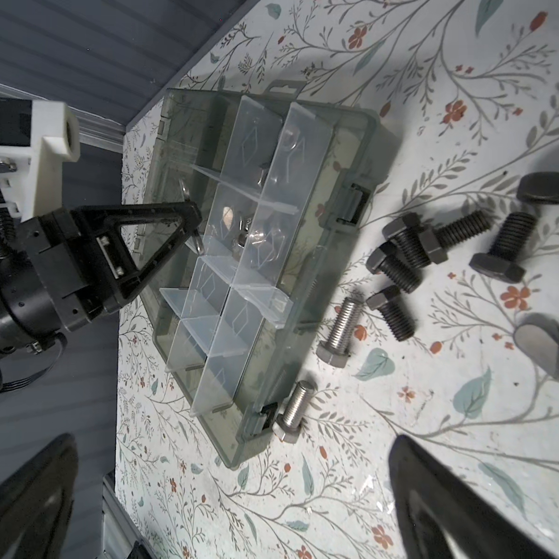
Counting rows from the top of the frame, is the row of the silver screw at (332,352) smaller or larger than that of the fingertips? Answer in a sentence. The row number is smaller for the silver screw at (332,352).
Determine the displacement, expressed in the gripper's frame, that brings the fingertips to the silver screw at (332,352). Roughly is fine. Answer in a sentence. The TCP reaches the silver screw at (332,352) after a tool-frame translation of 8cm to the right, 7cm down and 13cm forward.
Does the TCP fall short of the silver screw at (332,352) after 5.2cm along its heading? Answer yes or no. yes
